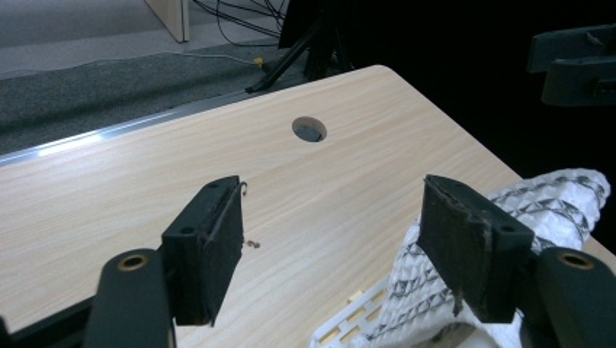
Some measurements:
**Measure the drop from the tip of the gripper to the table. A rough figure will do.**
201 millimeters.

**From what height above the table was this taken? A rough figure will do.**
289 millimeters.

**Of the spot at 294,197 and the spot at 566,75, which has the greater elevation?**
The spot at 566,75.

